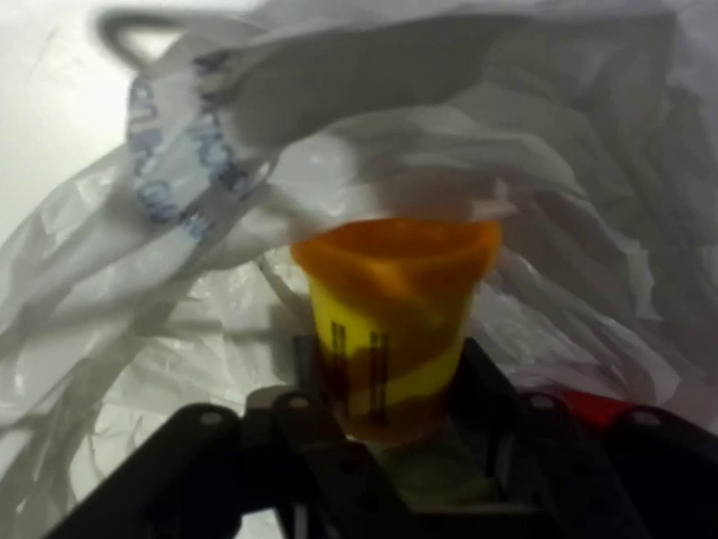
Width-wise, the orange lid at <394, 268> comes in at 1.8 cm.
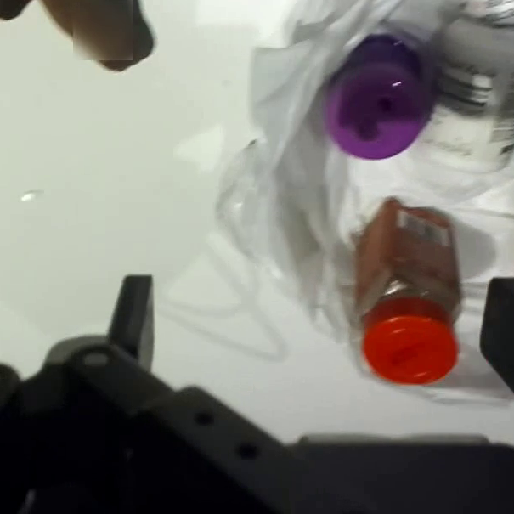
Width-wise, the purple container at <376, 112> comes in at 4.8 cm.
